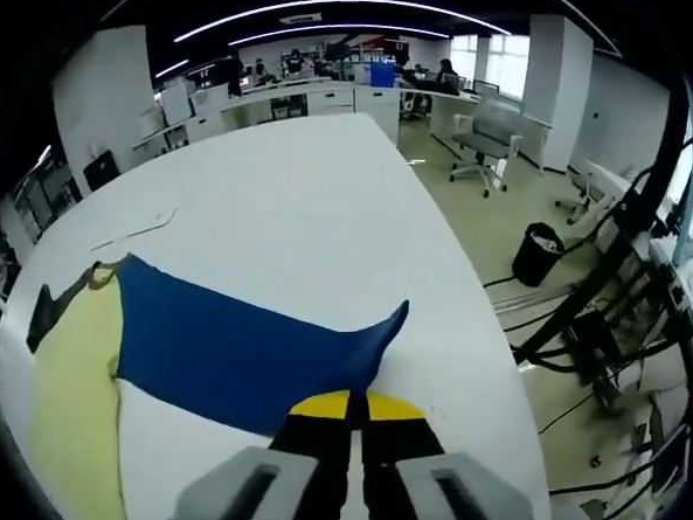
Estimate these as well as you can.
Along the viewing direction, how far away is the office chair seen at (486, 134), in mm?
Answer: Around 1847 mm.
For the blue sleeve seen at (247, 345) and the black bin seen at (539, 250), whose distance to the camera is larger?
Answer: The farther one is the black bin.
Of point (522, 323) and point (347, 124), which lies nearer to the camera?
Answer: Point (347, 124) is closer to the camera.
